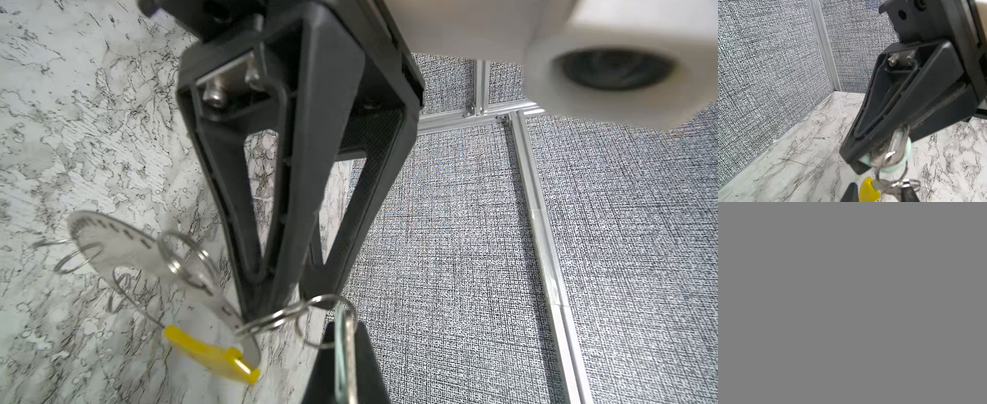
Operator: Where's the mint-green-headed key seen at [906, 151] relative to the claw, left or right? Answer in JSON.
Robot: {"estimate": "right"}
